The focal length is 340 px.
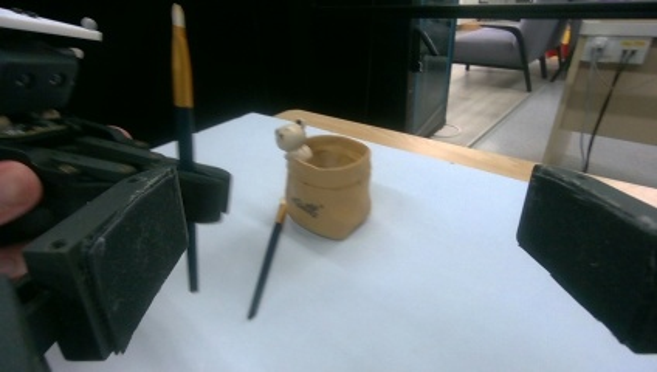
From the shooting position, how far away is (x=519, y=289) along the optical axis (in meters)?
0.256

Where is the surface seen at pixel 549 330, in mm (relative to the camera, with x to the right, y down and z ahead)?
(148, 98, 224)

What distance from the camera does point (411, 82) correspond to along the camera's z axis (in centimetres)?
155.3

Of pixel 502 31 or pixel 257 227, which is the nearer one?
pixel 257 227

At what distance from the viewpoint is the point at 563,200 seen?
0.075 m

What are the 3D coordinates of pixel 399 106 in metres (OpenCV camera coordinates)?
(0.331, -0.372, 1.575)

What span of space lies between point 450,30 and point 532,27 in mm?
1591

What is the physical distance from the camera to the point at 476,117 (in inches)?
97.34

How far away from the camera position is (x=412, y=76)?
1559mm

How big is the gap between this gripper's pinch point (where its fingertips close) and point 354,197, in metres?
0.189

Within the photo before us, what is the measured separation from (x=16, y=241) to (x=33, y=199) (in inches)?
1.71

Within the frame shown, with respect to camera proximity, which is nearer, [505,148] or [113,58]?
[113,58]

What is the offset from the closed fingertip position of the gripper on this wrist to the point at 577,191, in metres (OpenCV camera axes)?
(0.044, -0.005, -0.042)

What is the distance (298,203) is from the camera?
12.46 inches

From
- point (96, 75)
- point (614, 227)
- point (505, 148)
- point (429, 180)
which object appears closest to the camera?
point (614, 227)

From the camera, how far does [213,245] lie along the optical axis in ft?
1.061

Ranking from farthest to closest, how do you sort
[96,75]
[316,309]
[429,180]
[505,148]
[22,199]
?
[505,148]
[96,75]
[429,180]
[316,309]
[22,199]

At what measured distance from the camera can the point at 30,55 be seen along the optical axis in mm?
163

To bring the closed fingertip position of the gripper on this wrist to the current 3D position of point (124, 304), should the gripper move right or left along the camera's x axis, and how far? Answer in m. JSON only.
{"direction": "left", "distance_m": 0.048}

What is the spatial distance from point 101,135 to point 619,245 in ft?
0.779

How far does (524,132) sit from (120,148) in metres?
2.452

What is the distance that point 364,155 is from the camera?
0.966 ft

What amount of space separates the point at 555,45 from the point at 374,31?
287.0cm

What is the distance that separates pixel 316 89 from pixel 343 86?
0.135 meters

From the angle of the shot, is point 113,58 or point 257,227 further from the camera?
point 113,58

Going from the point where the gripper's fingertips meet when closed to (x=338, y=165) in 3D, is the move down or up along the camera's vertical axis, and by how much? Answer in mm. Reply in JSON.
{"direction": "up", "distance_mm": 27}

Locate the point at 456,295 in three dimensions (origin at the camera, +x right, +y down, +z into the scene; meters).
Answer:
(0.097, 0.083, 0.255)
